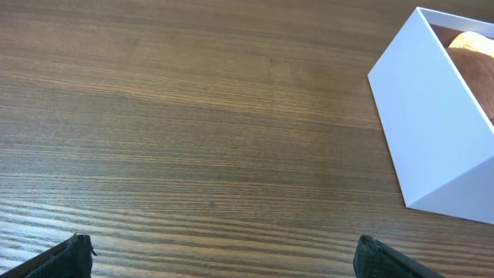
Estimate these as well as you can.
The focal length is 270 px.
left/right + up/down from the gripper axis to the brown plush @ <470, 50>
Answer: right by 23.0 cm, up by 4.6 cm
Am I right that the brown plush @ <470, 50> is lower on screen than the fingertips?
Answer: no
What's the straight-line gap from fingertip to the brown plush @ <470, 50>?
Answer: approx. 30.8 cm
